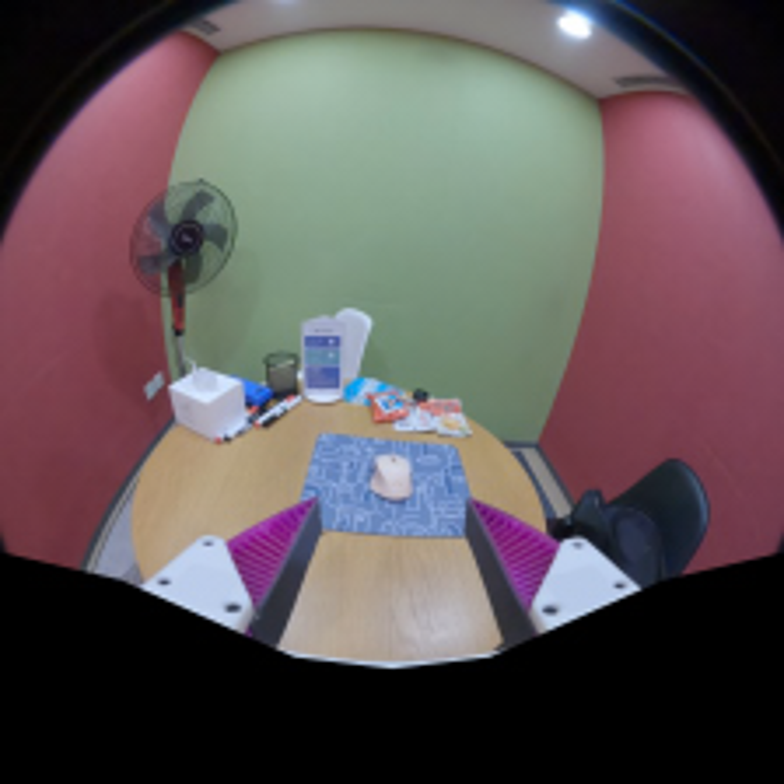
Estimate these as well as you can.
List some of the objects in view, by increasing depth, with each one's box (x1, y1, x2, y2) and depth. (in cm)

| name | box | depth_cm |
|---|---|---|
| white display stand | [140, 536, 252, 634] | 6.8 |
| white display stand | [528, 536, 640, 634] | 6.9 |
| white computer mouse | [371, 455, 413, 500] | 49.8 |
| white tissue box | [168, 368, 245, 441] | 52.8 |
| blue patterned mouse pad | [301, 434, 469, 539] | 53.4 |
| blue box | [238, 378, 273, 406] | 67.4 |
| white display stand | [301, 315, 346, 402] | 70.5 |
| dark mesh pen holder | [266, 354, 298, 399] | 71.3 |
| snack packet | [438, 413, 472, 438] | 73.8 |
| snack packet | [368, 388, 410, 424] | 74.4 |
| snack packet | [396, 406, 438, 430] | 74.6 |
| black electric fan | [130, 178, 234, 374] | 75.5 |
| snack packet | [420, 399, 462, 416] | 79.6 |
| snack packet | [343, 378, 402, 406] | 83.6 |
| white display stand | [336, 308, 374, 382] | 118.0 |

